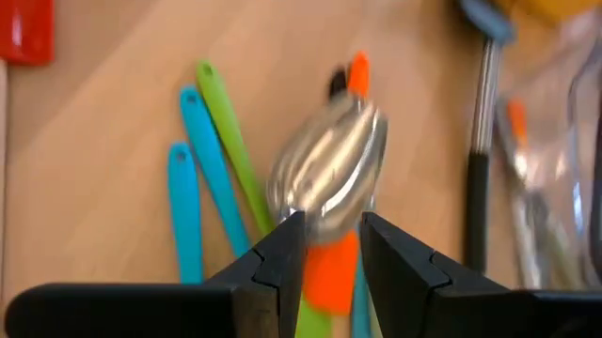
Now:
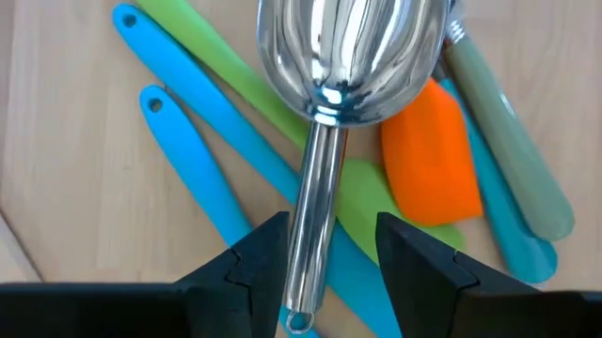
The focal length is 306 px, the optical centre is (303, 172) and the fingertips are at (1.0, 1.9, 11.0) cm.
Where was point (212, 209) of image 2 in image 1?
[183, 246]
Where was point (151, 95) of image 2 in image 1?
[182, 149]
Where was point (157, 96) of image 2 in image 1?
[185, 151]
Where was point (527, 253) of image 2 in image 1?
out of view
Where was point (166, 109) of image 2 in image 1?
[187, 162]
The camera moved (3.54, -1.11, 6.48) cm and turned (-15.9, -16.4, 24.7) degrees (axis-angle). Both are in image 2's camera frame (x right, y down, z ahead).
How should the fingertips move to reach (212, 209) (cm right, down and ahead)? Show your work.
Match in image 1: (183, 246)
Lens distortion: small
Without the rotation = (183, 246) rotated by (15.9, 16.4, -24.7) degrees = (297, 181)
Disparity in x = 297 - 212 = 85 px
Pixels from centre = 297 - 303 = -6 px
Depth = (focal length · move right - pixels from centre · move ahead) / disparity = (306 · 3.54 - (-6) · 6.48) / 85 = (1083.24 - (-38.88)) / 85 = 1122.12 / 85 = 13.2 cm
Right of the camera = (x - centre x) · depth / focal length = (212 - 303) · 13.2 / 306 = -3.9 cm
Down from the camera = (y - centre y) · depth / focal length = (209 - 172) · 13.2 / 306 = 1.6 cm
From the fingertips = (right, down, depth) - fingertips = (-3.9, 1.6, 13.2) - (1.0, 1.9, 11.0) = (-4.9, -0.3, 2.2) cm
Would the fingertips close on that exact spot? no
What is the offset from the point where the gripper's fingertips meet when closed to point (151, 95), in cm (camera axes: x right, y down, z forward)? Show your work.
Match in image 1: (182, 149)
Lens distortion: small
Without the rotation = (182, 149) rotated by (15.9, 16.4, -24.7) degrees = (254, 101)
Disparity in x = 254 - 151 = 103 px
Pixels from centre = 254 - 303 = -49 px
Depth = (focal length · move right - pixels from centre · move ahead) / disparity = (306 · 3.54 - (-49) · 6.48) / 103 = (1083.24 - (-317.52)) / 103 = 1400.76 / 103 = 13.6 cm
Right of the camera = (x - centre x) · depth / focal length = (151 - 303) · 13.6 / 306 = -6.8 cm
Down from the camera = (y - centre y) · depth / focal length = (95 - 172) · 13.6 / 306 = -3.4 cm
From the fingertips = (right, down, depth) - fingertips = (-6.8, -3.4, 13.6) - (1.0, 1.9, 11.0) = (-7.8, -5.3, 2.6) cm
Would the fingertips close on that exact spot? no
